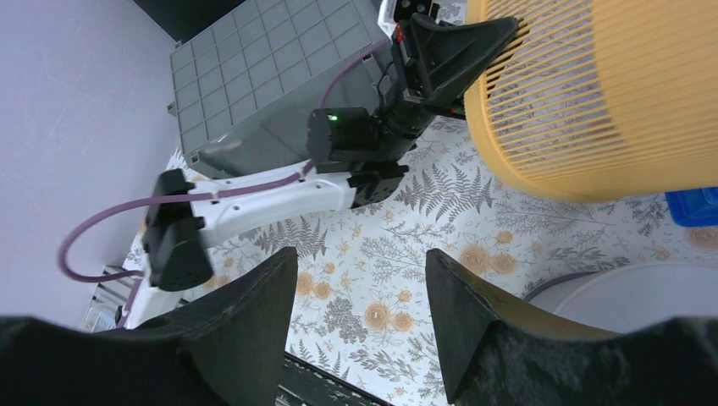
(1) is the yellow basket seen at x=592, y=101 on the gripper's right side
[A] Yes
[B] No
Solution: A
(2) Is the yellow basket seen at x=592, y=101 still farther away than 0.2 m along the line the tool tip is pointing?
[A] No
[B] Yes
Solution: A
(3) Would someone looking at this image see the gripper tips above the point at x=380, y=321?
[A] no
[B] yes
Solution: B
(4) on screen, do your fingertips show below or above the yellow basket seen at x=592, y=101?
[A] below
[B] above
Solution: A
